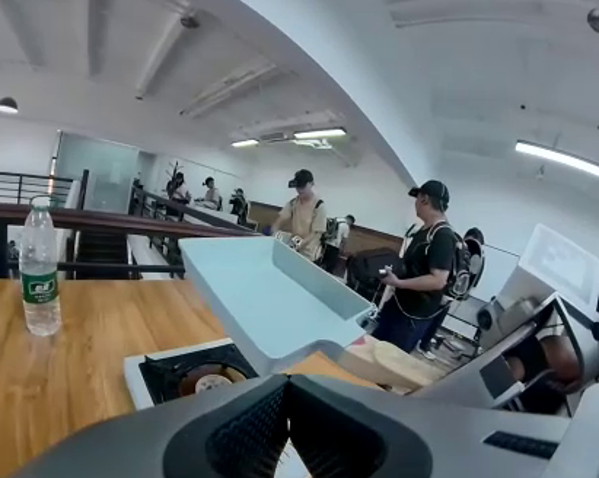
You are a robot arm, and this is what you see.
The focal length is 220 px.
* **the pan at column 265, row 289 vs the surface at column 177, row 267 farther:** surface at column 177, row 267
* **the surface at column 308, row 161 vs the stove at column 187, row 375 farther:** surface at column 308, row 161
* **the surface at column 120, row 159 vs the surface at column 397, row 174 farther:** surface at column 120, row 159
* **the surface at column 190, row 102 vs the surface at column 95, row 236 farther:** surface at column 190, row 102
* **the surface at column 137, row 92 distance to camera (meters):** 3.70
* **measured distance the pan at column 265, row 289 to the stove at column 187, row 375 (meters):** 0.23
